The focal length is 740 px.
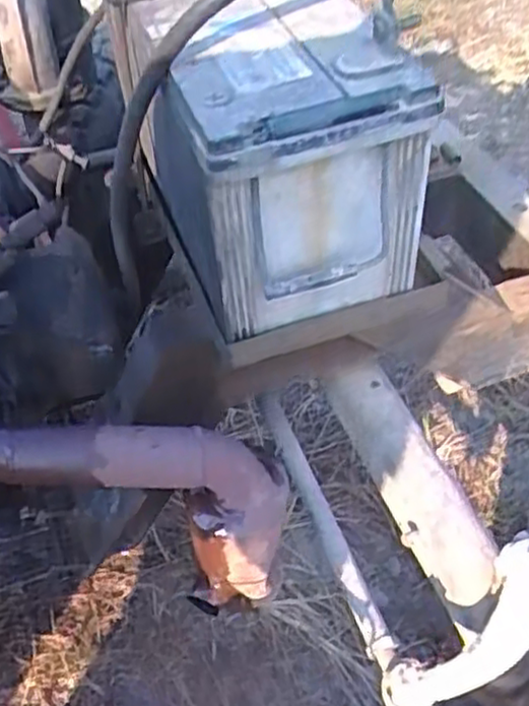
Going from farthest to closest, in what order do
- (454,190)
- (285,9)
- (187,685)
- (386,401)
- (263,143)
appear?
(454,190) → (187,685) → (386,401) → (285,9) → (263,143)

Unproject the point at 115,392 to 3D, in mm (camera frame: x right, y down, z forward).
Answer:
(-153, 41, 756)

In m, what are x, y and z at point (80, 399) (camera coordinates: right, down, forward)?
(-0.187, 0.047, 0.745)

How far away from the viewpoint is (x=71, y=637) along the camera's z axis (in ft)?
3.177

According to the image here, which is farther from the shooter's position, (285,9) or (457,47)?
(457,47)

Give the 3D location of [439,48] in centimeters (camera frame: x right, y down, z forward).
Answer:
(51.5, -89.8, 229.7)

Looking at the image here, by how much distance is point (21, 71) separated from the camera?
80.0 cm

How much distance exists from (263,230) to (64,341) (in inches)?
8.01

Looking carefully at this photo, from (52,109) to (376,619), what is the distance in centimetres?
63.2

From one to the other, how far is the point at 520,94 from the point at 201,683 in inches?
66.88

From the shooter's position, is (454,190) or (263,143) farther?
(454,190)

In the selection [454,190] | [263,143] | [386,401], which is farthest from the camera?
[454,190]

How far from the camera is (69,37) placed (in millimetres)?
897

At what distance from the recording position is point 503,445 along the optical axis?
1180 mm

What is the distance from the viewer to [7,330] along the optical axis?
0.599m

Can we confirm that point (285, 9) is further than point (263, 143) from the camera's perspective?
Yes

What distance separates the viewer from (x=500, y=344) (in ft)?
2.741

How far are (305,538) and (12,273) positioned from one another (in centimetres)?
59.6

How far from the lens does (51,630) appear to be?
38.54 inches

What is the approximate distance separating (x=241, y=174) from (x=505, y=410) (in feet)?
2.732

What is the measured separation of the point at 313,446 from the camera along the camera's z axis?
1169 mm

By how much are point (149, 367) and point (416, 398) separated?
0.617m

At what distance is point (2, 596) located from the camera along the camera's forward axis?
3.269ft
